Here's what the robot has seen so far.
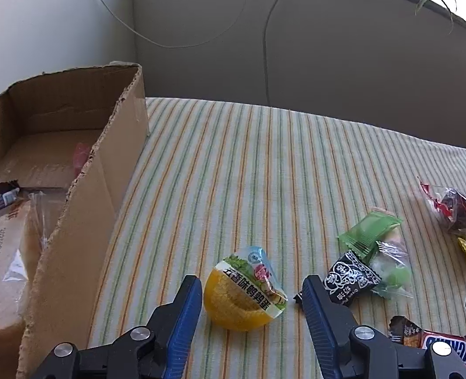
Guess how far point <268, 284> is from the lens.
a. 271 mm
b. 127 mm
b.
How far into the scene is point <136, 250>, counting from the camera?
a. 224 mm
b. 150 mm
b.
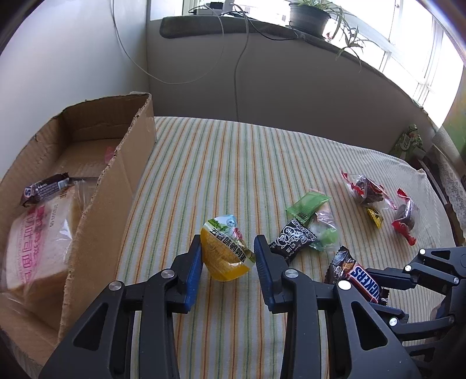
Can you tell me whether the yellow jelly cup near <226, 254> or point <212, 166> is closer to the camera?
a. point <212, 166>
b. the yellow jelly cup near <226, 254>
b.
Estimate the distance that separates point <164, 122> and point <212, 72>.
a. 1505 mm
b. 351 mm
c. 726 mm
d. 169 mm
b.
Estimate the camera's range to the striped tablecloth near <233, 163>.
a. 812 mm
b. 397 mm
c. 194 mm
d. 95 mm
c.
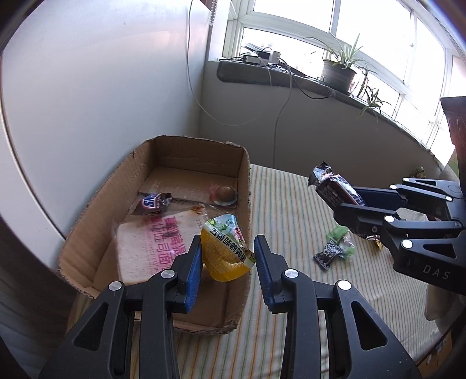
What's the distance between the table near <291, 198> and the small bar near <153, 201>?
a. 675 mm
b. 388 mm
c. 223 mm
c.
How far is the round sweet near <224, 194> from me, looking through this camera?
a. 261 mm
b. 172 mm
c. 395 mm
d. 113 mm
a.
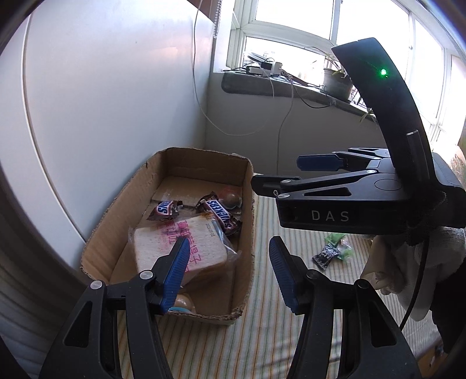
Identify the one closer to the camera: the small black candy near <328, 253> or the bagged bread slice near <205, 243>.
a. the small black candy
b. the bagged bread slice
b.
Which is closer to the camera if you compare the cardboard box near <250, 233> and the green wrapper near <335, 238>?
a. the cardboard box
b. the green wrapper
a.
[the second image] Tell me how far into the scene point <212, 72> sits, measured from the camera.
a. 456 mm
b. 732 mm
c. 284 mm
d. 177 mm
a.
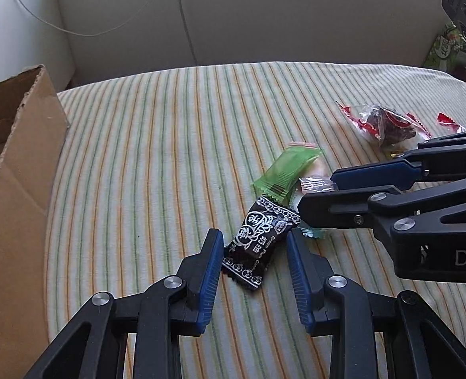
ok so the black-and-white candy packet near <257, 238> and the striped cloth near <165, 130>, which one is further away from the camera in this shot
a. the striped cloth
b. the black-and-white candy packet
a.
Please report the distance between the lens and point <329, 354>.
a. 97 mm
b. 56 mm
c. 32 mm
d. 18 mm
a.
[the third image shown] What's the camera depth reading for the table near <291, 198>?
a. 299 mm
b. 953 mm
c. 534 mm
a.
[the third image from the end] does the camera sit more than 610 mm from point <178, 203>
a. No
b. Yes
a.
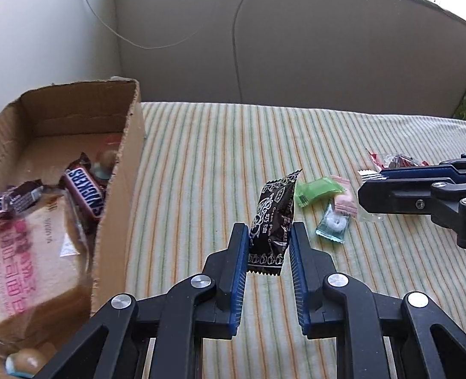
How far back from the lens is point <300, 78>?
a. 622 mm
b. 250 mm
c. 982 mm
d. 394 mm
a.
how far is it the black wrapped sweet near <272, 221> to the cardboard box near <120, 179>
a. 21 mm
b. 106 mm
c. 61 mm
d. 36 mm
b.
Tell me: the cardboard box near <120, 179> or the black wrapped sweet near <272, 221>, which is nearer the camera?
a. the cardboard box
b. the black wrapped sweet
b.
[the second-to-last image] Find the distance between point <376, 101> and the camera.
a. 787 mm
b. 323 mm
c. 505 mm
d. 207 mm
d.
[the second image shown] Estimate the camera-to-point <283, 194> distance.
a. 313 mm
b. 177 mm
b.
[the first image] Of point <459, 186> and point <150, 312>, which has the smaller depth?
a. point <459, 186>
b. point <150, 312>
b.
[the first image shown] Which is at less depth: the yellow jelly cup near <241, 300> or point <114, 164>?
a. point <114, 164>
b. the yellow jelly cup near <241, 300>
b.
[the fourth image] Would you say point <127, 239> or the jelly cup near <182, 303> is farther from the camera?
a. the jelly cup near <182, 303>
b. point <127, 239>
b.
